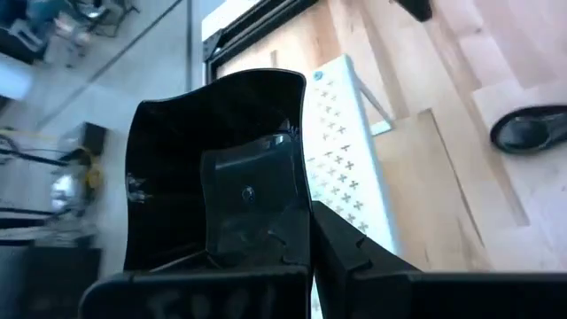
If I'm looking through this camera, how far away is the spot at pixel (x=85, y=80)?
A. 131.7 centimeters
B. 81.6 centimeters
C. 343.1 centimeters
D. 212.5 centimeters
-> C.
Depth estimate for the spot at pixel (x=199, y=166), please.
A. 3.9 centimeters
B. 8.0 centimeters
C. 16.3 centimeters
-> C.
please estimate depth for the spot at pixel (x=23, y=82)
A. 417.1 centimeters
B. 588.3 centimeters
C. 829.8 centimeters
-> A.
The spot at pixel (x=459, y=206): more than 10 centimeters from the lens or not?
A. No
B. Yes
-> B.
